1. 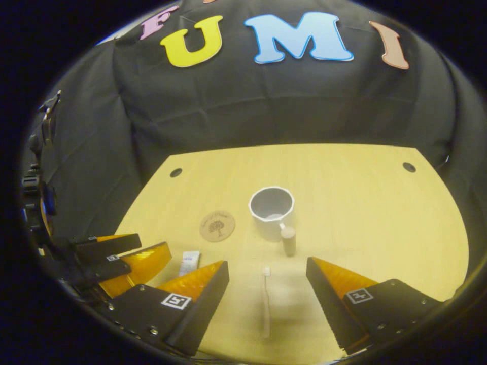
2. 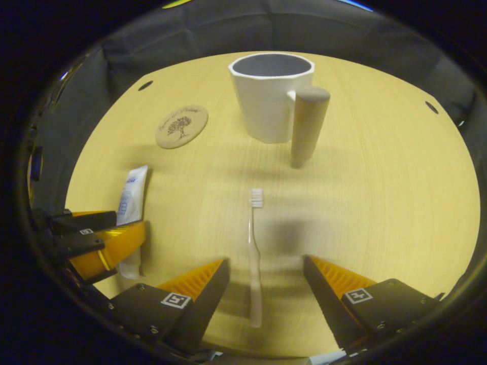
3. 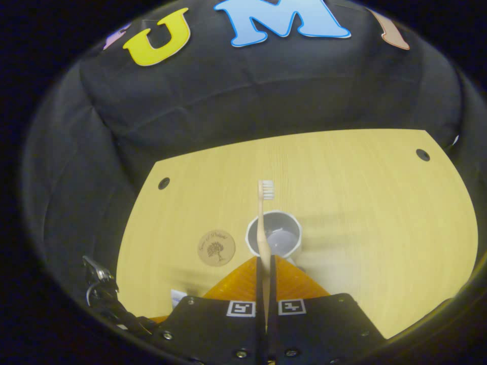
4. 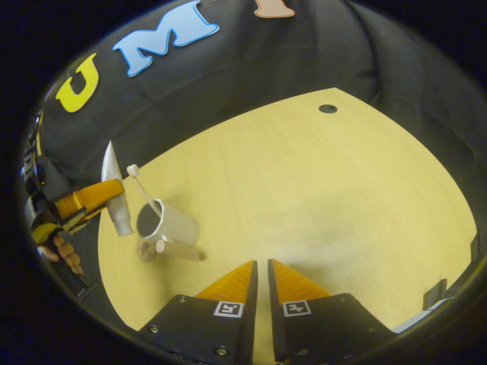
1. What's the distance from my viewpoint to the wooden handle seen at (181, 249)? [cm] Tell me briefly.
22.4 centimeters.
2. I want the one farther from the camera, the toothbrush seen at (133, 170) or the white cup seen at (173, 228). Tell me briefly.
The white cup sits farther back.
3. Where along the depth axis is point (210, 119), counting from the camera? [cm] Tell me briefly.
It's about 59.7 centimeters away.
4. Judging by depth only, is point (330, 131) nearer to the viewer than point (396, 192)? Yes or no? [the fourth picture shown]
no
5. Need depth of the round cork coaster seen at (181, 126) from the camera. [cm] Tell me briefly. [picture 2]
Roughly 23.1 centimeters from the viewpoint.
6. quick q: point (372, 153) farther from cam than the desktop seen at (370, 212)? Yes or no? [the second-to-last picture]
yes
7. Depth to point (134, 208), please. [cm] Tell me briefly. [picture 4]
43.7 centimeters.
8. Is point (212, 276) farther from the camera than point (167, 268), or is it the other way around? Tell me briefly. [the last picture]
My answer is point (167, 268).
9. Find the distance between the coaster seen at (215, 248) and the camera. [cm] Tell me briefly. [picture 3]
Its depth is about 30.8 centimeters.
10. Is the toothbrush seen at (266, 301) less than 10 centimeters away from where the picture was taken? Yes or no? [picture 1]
no
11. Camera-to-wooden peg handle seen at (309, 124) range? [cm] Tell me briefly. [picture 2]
Roughly 10.1 centimeters.
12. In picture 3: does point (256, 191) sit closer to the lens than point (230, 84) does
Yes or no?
yes
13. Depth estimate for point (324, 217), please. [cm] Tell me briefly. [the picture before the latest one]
About 29.4 centimeters.
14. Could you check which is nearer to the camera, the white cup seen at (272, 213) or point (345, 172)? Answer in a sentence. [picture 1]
It looks like the white cup seen at (272, 213) is nearer.
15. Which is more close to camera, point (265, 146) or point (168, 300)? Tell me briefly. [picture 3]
Going with point (168, 300).
